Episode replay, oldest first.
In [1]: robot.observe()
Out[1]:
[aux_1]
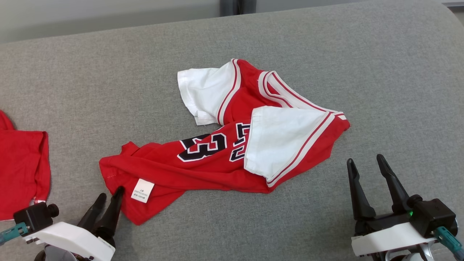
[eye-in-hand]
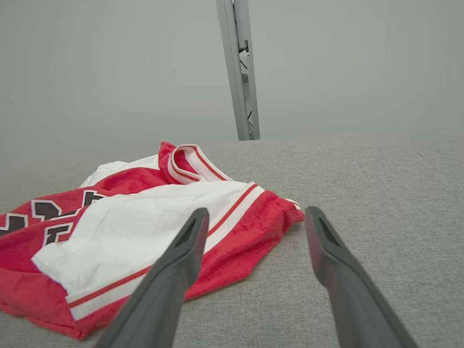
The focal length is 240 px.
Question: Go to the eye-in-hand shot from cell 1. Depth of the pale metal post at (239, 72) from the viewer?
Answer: 0.606 m.

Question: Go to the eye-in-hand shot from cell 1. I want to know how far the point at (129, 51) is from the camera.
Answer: 0.602 m.

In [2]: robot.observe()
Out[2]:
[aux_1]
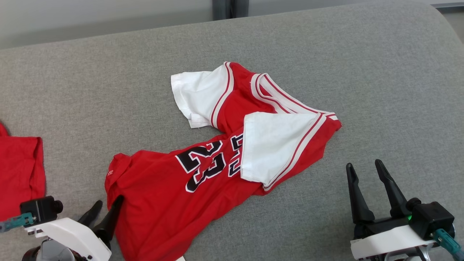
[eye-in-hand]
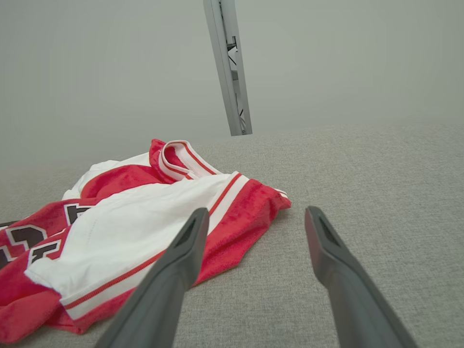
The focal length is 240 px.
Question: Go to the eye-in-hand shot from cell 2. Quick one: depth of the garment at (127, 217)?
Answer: 0.200 m.

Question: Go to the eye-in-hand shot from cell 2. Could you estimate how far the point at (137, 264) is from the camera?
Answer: 0.173 m.

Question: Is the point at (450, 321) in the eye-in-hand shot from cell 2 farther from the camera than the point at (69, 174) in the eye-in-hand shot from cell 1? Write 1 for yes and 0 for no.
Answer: 0

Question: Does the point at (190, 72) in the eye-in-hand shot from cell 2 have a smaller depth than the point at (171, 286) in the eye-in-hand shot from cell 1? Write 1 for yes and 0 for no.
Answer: 0

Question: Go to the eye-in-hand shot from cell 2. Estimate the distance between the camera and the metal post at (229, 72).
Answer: 0.615 m.

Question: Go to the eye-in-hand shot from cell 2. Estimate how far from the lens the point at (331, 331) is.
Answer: 0.138 m.

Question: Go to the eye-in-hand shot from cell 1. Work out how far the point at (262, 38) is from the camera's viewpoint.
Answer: 0.560 m.

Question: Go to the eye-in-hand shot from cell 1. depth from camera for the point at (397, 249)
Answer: 0.178 m.

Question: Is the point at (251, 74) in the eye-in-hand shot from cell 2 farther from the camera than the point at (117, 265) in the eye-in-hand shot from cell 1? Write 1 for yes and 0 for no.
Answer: 1

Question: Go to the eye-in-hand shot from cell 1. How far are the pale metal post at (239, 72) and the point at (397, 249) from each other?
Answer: 0.545 m.

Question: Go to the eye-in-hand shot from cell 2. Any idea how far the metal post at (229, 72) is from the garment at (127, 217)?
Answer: 0.515 m.

